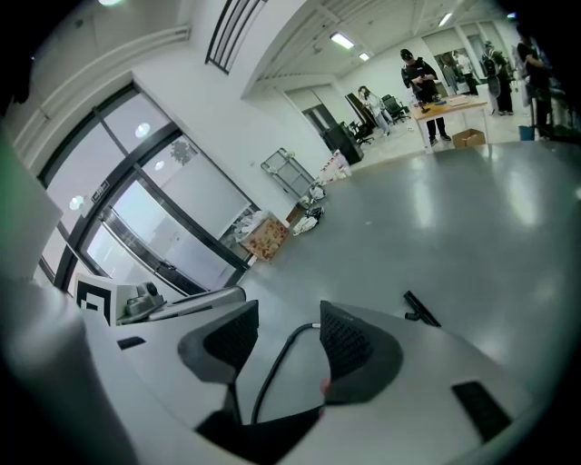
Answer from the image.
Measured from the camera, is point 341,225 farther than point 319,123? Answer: no
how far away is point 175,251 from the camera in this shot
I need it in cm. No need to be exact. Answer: 160cm
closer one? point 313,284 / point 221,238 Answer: point 313,284
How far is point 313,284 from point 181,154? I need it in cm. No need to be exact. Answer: 256cm
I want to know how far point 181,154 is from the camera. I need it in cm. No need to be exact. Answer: 159cm
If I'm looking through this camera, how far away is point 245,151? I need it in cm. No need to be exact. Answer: 191cm
